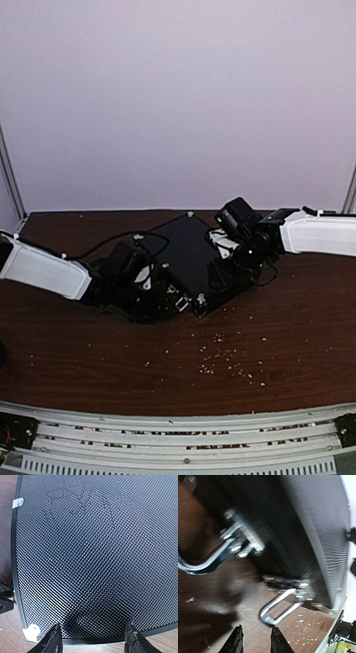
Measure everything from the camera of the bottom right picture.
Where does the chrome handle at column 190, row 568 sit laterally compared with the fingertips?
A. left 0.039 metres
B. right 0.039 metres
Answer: A
